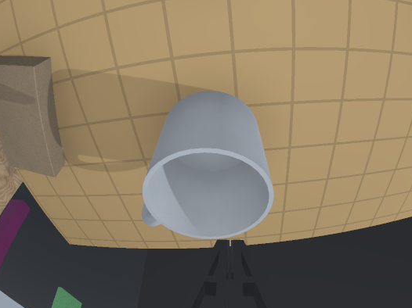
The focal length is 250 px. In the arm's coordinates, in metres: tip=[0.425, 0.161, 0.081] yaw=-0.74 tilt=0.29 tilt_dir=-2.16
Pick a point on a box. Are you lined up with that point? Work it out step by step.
Box: at (26, 111)
Spot straight below the gripper: (225, 117)
Gap right in the image ~ -0.175 m
Gap up in the image ~ 0.026 m
Image right, in the arm's axes = (cos(yaw), sin(yaw)) = (cos(-0.74), sin(-0.74)) = (0.738, -0.674)
Image up, in the arm's axes = (-sin(yaw), cos(yaw)) = (0.674, 0.738)
Move = gap right * image right + gap up * image up = -0.175 * (0.738, -0.674) + 0.026 * (0.674, 0.738) = (-0.112, 0.137) m
Target = tip + move = (0.425, 0.161) + (-0.112, 0.137) = (0.313, 0.298) m
Distance to move = sqrt((-0.112)**2 + 0.137**2) = 0.177 m
Lined up (within 0.02 m)? 0.177 >= 0.02, so no
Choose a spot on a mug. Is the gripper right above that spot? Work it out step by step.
Mug: at (206, 178)
Spot straight below the gripper: (225, 117)
Gap right in the image ~ -0.017 m
Gap up in the image ~ -0.058 m
Image right, in the arm's axes = (cos(yaw), sin(yaw)) = (cos(-0.74), sin(-0.74)) = (0.738, -0.674)
Image up, in the arm's axes = (-sin(yaw), cos(yaw)) = (0.674, 0.738)
Move = gap right * image right + gap up * image up = -0.017 * (0.738, -0.674) + (-0.058) * (0.674, 0.738) = (-0.052, -0.031) m
Target = tip + move = (0.425, 0.161) + (-0.052, -0.031) = (0.373, 0.130) m
Distance to move = sqrt((-0.052)**2 + (-0.031)**2) = 0.061 m
Lined up (within 0.02 m)? 0.061 >= 0.02, so no
